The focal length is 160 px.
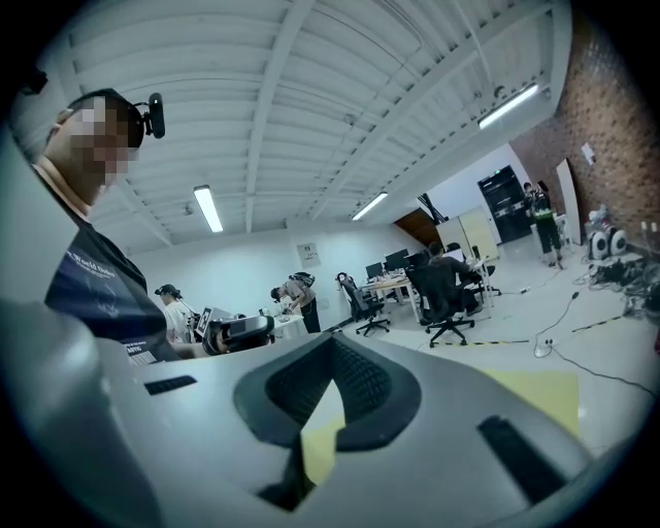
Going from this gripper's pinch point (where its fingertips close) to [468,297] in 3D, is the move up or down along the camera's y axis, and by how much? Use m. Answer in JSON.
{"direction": "down", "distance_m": 0.420}

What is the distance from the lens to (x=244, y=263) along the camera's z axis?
302.8 centimetres

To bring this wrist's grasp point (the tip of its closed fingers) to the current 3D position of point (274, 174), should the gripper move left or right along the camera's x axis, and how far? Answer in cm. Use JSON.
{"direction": "left", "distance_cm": 87.1}

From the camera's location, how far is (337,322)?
11.541 ft

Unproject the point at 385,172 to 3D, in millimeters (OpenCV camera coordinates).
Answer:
(1110, -1838, 2895)

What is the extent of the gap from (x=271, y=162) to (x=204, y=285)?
2569mm

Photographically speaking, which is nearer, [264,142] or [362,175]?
[264,142]

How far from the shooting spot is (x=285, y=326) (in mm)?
2238

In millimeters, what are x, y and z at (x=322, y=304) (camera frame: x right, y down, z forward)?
(-213, 991, 3467)

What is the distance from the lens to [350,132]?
1736mm

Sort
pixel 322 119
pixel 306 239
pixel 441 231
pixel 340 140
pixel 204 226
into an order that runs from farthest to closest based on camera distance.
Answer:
1. pixel 441 231
2. pixel 306 239
3. pixel 204 226
4. pixel 340 140
5. pixel 322 119

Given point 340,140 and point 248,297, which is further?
point 248,297

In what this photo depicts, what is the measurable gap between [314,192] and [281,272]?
1.836 meters

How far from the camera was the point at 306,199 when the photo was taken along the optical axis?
124.44 inches

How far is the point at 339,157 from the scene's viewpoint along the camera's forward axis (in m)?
2.188

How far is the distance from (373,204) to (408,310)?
2448mm

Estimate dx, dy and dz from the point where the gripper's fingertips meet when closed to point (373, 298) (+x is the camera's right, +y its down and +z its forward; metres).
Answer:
(0.781, 0.634, 2.661)

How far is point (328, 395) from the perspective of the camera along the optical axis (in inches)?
51.64

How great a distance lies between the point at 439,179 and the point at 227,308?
17.365ft

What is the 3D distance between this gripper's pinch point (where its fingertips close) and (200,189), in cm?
205.5

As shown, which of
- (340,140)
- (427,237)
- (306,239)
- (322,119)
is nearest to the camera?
(322,119)

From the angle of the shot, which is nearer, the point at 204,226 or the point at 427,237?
the point at 204,226

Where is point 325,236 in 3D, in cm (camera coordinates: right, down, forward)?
(-16.3, -63.9, 402.1)

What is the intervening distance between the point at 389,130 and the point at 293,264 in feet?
10.008

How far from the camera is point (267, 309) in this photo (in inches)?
112.36

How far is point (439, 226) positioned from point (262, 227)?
5.663 meters

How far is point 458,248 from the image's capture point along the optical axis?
7.682 feet
